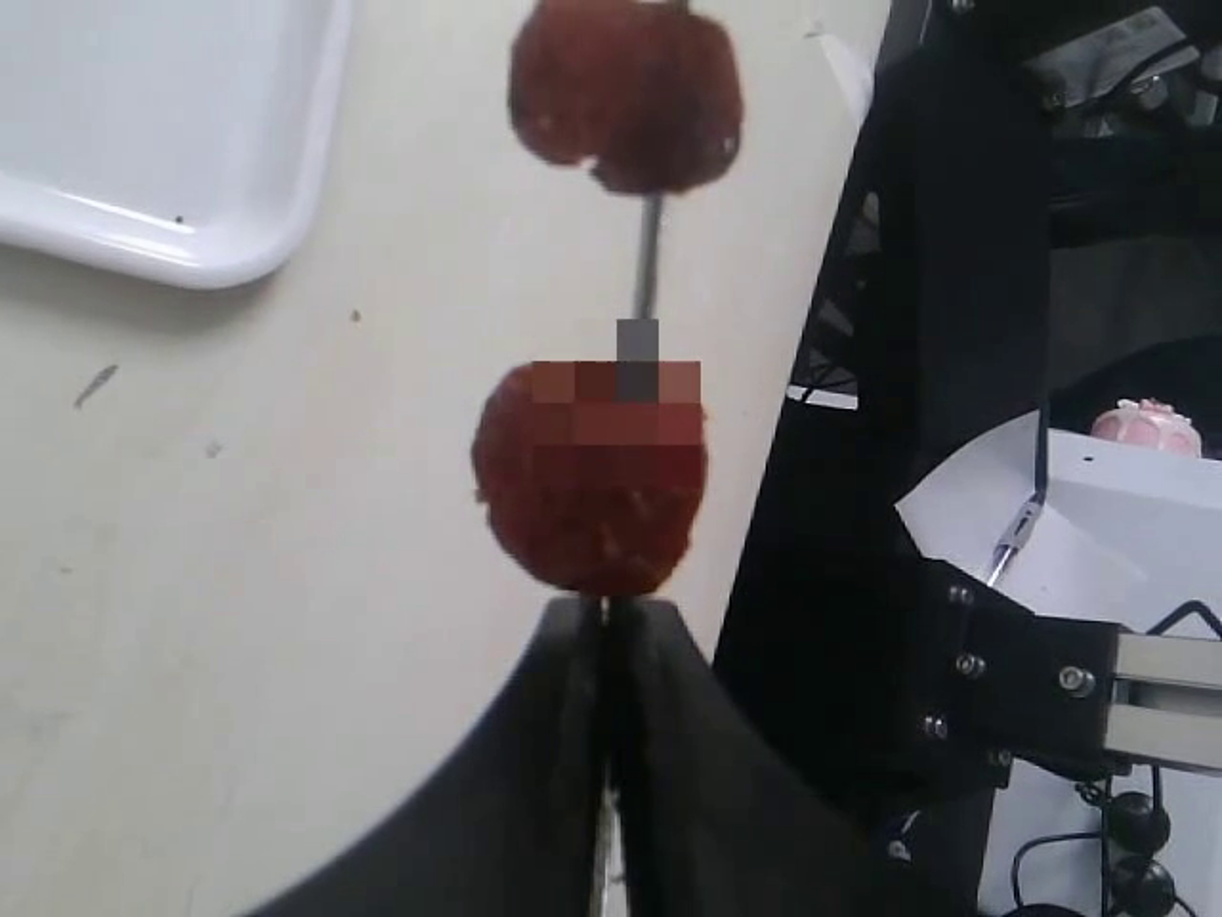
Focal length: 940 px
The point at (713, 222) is 0 inches above the table.
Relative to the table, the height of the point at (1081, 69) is 2 inches.
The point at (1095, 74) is 2 inches above the table.
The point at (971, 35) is 1 inch above the table.
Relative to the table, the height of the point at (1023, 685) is 2 inches.
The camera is 10 inches above the table.
